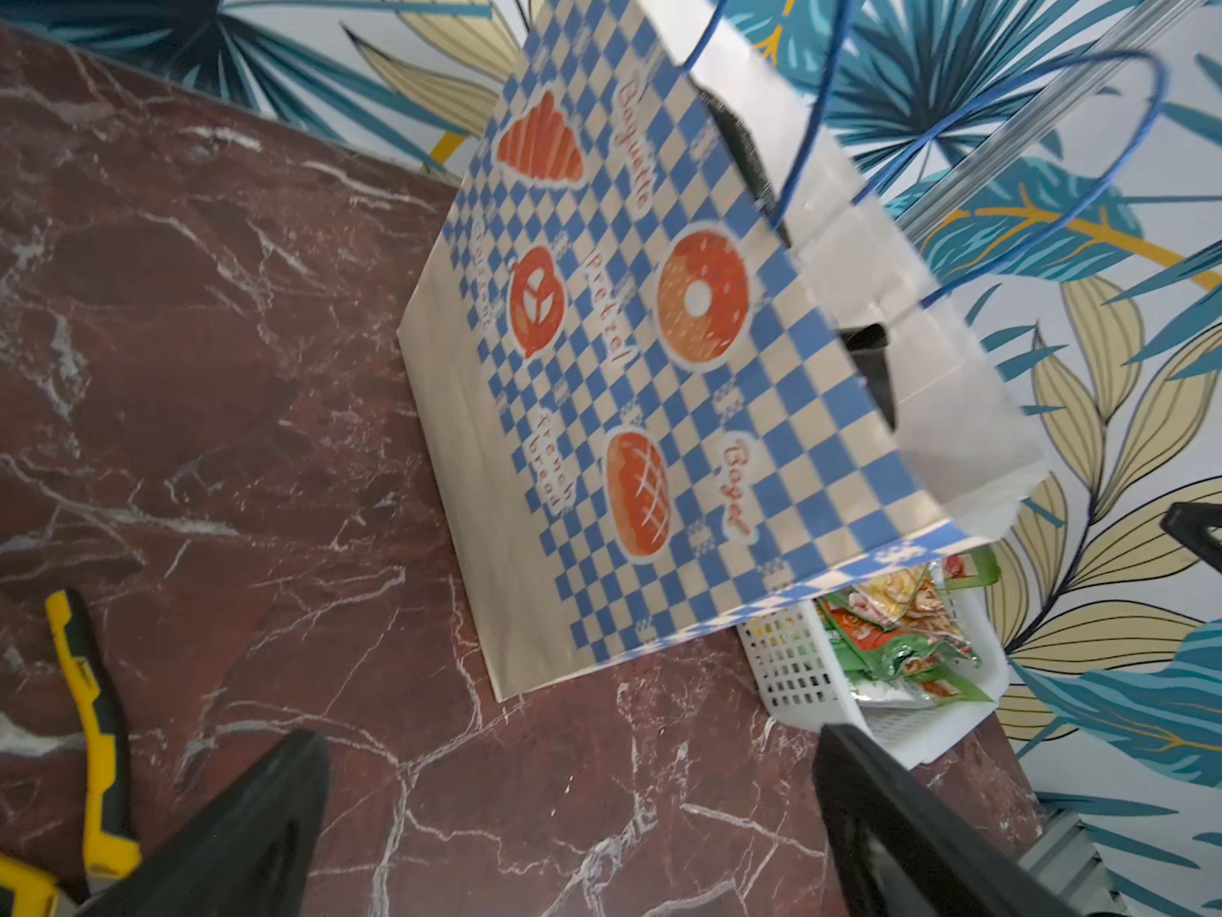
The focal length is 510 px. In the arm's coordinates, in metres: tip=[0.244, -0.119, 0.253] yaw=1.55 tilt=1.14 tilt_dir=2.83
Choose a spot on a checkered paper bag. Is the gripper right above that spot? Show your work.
Checkered paper bag: at (676, 475)
Where the gripper would land: (324, 798)
Offset right in the picture: about 0.071 m
Offset up in the picture: about 0.097 m
Picture right, in the arm's axes = (cos(yaw), sin(yaw)) = (cos(1.55), sin(1.55)) = (0.021, 1.000)
Picture up, in the arm's axes = (-sin(yaw), cos(yaw)) = (-1.000, 0.021)
Move = offset right * picture right + offset up * picture up = 0.071 * (0.021, 1.000) + 0.097 * (-1.000, 0.021) = (-0.096, 0.073) m
New position = tip + move = (0.244, -0.119) + (-0.096, 0.073) = (0.148, -0.046) m
Distance to move = sqrt((-0.096)^2 + 0.073^2) = 0.121 m
Lined up (within 0.02 m)? 0.121 >= 0.02, so no
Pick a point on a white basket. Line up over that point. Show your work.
White basket: at (793, 660)
Where the gripper would land: (324, 798)
Offset right in the picture: about 0.308 m
Offset up in the picture: about 0.087 m
Picture right, in the arm's axes = (cos(yaw), sin(yaw)) = (cos(1.55), sin(1.55)) = (0.021, 1.000)
Picture up, in the arm's axes = (-sin(yaw), cos(yaw)) = (-1.000, 0.021)
Move = offset right * picture right + offset up * picture up = 0.308 * (0.021, 1.000) + 0.087 * (-1.000, 0.021) = (-0.081, 0.310) m
New position = tip + move = (0.244, -0.119) + (-0.081, 0.310) = (0.163, 0.191) m
Distance to move = sqrt((-0.081)^2 + 0.310^2) = 0.320 m
Lined up before moving (within 0.02 m)? 0.320 >= 0.02, so no
